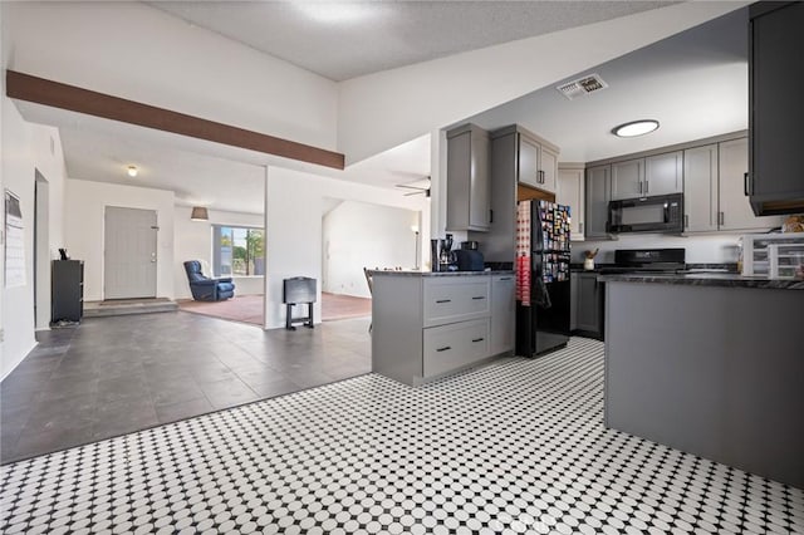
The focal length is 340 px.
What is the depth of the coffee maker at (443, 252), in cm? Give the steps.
Edge pixels: (447, 232), (447, 271)
True size ≈ 38.5 cm
Apparent size = 271 - 232 = 39 px
Depth = focal length × true size / apparent size = 340 × 38.5 / 39 = 335.6 cm
